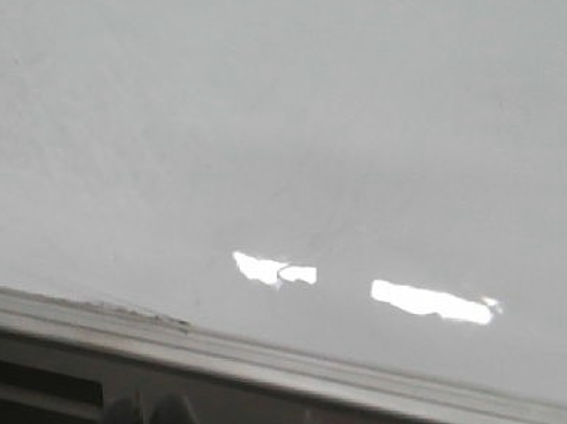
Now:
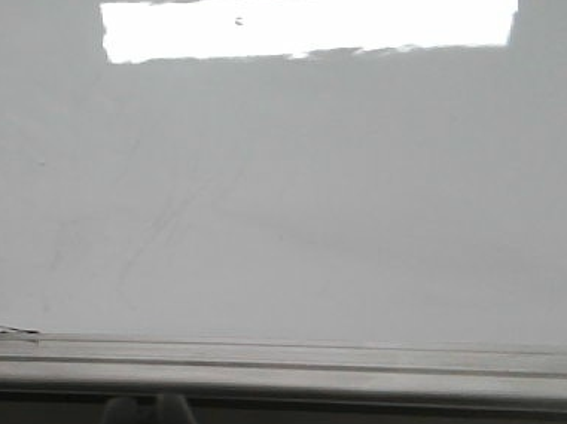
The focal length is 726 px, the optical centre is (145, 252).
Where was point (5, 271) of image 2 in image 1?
[163, 262]
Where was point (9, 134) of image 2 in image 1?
[178, 129]
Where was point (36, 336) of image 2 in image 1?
[186, 327]
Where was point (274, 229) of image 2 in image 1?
[428, 265]
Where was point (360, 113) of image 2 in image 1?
[542, 160]
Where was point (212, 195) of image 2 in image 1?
[371, 221]
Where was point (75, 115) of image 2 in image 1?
[244, 118]
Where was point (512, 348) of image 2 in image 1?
out of view
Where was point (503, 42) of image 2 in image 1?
out of view
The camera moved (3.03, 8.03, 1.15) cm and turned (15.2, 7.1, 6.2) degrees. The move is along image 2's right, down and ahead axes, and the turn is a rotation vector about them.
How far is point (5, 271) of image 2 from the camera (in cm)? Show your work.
Match in image 1: (163, 262)
Lens distortion: small
Corrected for the turn = (163, 262) rotated by (-15.2, -7.1, -6.2) degrees = (83, 463)
Disparity in y = 463 - 271 = 192 px
Pixels from centre = 463 - 252 = 211 px
Depth = (focal length * move down - pixels from centre * move ahead) / disparity = (726 * 8.03 - 211 * 1.15) / 192 = (5829.78 - 242.65) / 192 = 5587.13 / 192 = 29.1 cm
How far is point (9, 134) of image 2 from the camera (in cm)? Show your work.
Match in image 1: (178, 129)
Lens distortion: small
Corrected for the turn = (178, 129) rotated by (-15.2, -7.1, -6.2) degrees = (85, 325)
Disparity in y = 325 - 134 = 191 px
Pixels from centre = 325 - 252 = 73 px
Depth = (focal length * move down - pixels from centre * move ahead) / disparity = (726 * 8.03 - 73 * 1.15) / 191 = (5829.78 - 83.95) / 191 = 5745.83 / 191 = 30.1 cm
